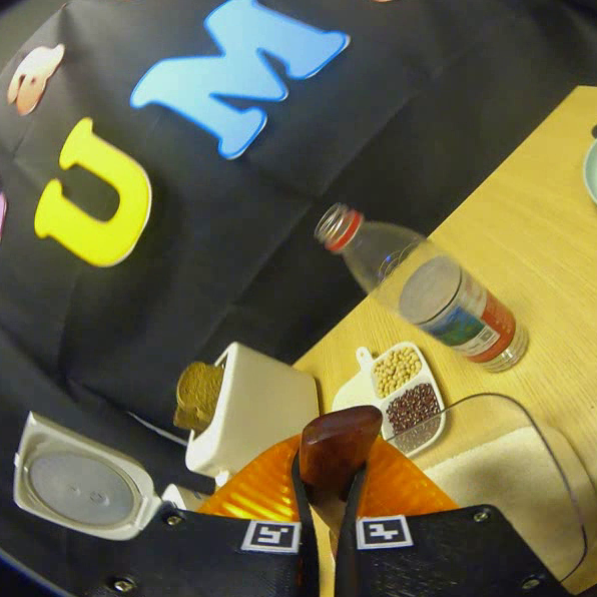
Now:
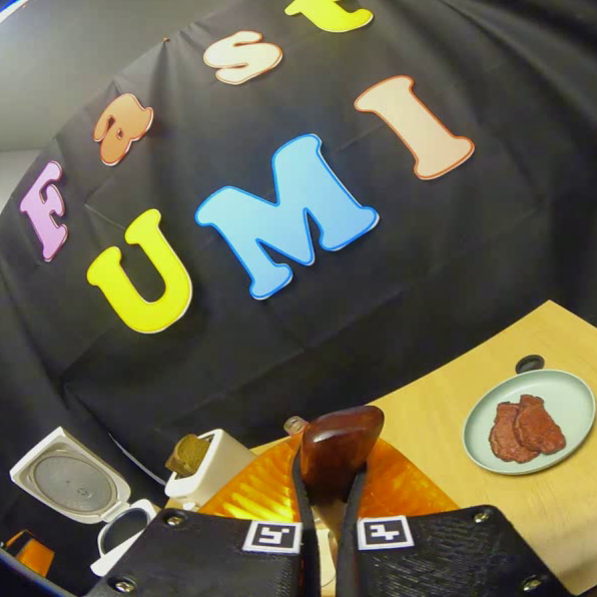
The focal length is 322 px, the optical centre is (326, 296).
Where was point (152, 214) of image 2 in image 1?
[83, 124]
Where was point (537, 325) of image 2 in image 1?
[586, 102]
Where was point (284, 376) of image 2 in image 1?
[301, 253]
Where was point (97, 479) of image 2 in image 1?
[106, 474]
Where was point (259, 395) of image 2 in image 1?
[278, 289]
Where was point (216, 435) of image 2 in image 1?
[231, 353]
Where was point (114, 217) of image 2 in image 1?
[45, 155]
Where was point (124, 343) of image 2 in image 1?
[99, 289]
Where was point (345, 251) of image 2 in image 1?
[322, 76]
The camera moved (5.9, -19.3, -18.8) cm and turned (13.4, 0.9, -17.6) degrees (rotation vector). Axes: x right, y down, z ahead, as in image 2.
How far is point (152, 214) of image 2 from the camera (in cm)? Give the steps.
Match in image 1: (83, 124)
Lens distortion: too large to triangulate
Estimated depth ≈ 72.8 cm
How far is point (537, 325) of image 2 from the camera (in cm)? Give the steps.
Match in image 1: (586, 102)
Lens distortion: too large to triangulate
Estimated depth ≈ 55.3 cm
